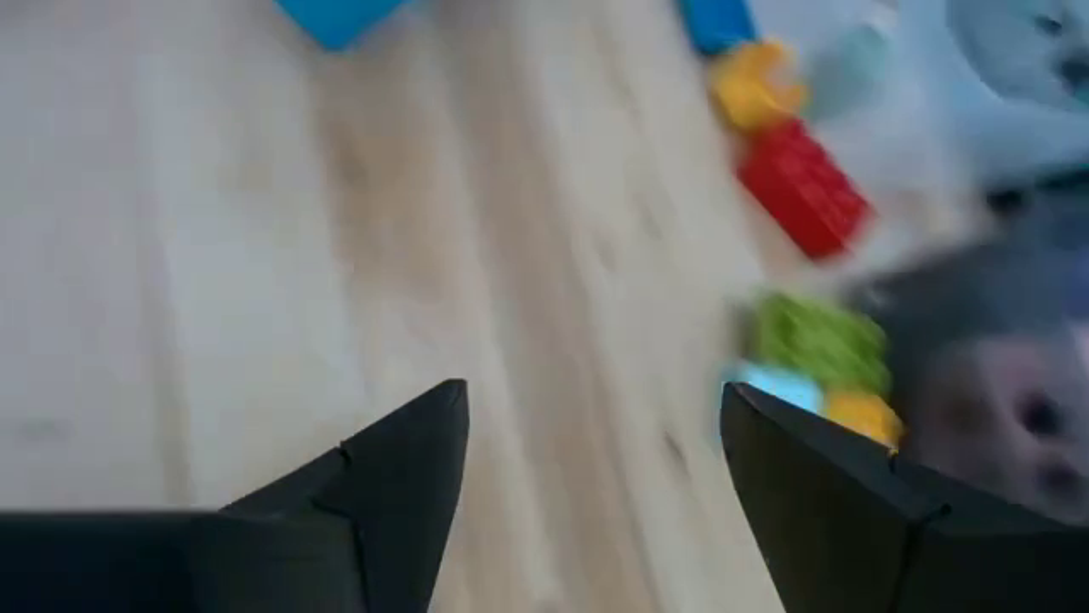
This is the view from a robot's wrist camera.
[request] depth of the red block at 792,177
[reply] Close to 24.2cm.
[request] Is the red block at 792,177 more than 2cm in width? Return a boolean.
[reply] true
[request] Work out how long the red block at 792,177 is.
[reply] around 6.2cm
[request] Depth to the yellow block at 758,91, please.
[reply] It's roughly 24.3cm from the lens.
